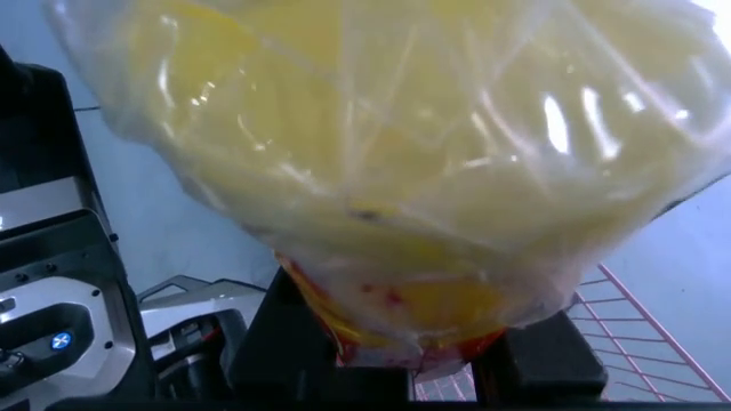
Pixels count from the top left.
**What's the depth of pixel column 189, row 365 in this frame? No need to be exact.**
Roughly 80 cm from the viewpoint.

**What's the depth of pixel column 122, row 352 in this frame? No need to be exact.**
Roughly 36 cm from the viewpoint.

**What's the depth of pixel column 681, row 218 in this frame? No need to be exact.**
Roughly 116 cm from the viewpoint.

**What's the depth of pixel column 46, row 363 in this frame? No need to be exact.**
Roughly 35 cm from the viewpoint.

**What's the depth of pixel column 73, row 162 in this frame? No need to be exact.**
Roughly 42 cm from the viewpoint.

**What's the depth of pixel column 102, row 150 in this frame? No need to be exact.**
Roughly 128 cm from the viewpoint.

